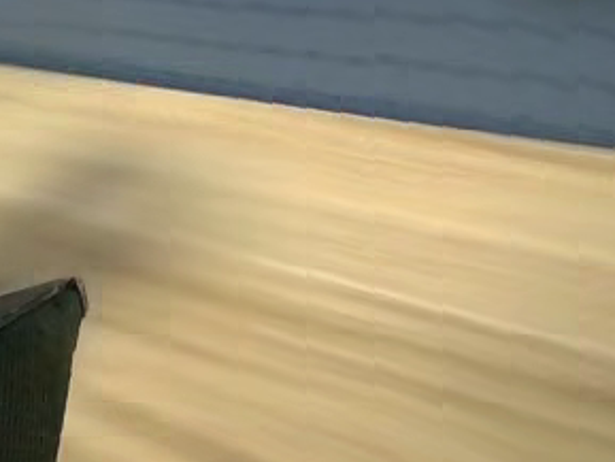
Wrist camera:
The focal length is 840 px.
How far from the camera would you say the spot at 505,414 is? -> Close to 10.6 inches.
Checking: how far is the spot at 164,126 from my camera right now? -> 17.0 inches from the camera.
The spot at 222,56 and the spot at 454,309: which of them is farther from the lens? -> The spot at 222,56 sits farther back.
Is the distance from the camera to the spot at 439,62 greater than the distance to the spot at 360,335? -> Yes
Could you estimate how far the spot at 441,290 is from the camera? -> Its depth is about 12.3 inches.
